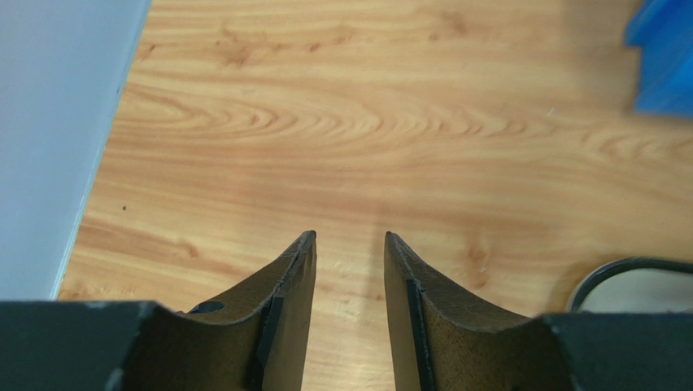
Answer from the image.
To bring the tool in line with the blue bin at x=660, y=28, nudge it right.
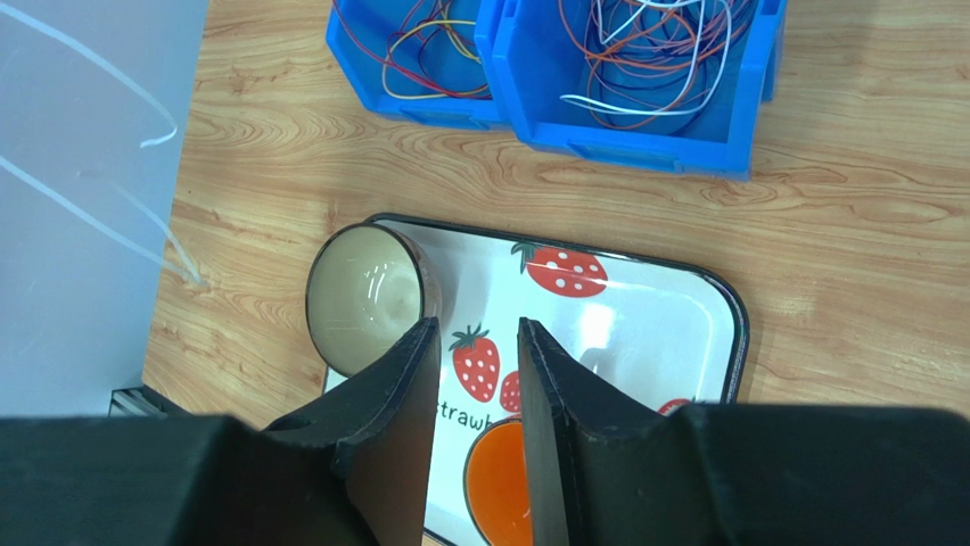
To bring the tool in line with the bowl at x=371, y=283, nudge it left.
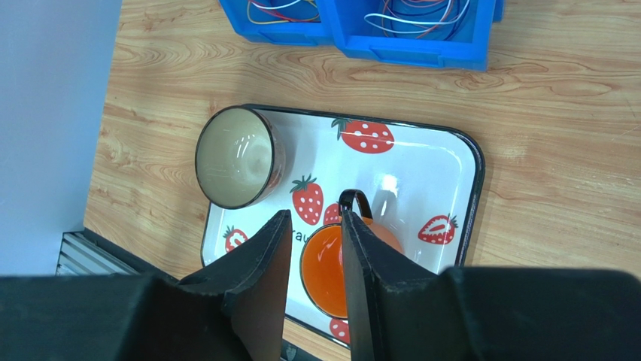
To bring the tool in line with the strawberry-print tray at x=412, y=163, nudge it right.
